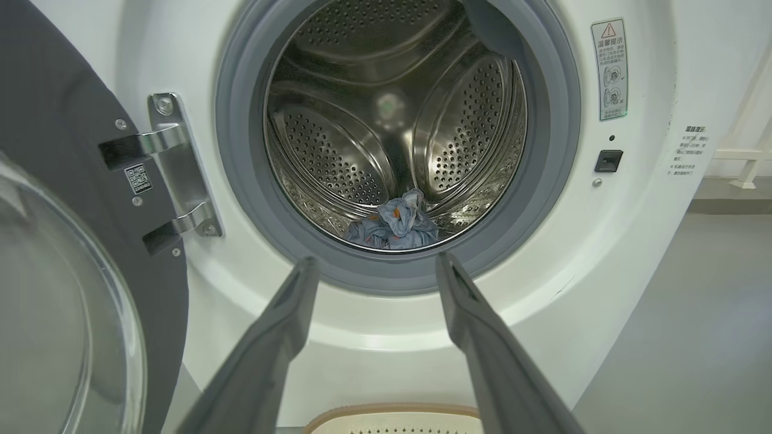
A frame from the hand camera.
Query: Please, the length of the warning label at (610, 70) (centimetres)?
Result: I'd say 8.3 centimetres.
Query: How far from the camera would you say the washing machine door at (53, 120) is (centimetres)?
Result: Somewhere near 15.8 centimetres.
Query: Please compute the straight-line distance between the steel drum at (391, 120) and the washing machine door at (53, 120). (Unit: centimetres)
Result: I get 50.4 centimetres.
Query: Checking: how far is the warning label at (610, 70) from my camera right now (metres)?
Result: It's about 0.242 metres away.
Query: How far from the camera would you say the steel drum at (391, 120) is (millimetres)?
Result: Estimated at 600 millimetres.
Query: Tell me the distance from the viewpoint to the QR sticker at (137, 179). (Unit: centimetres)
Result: Depth: 21.6 centimetres.
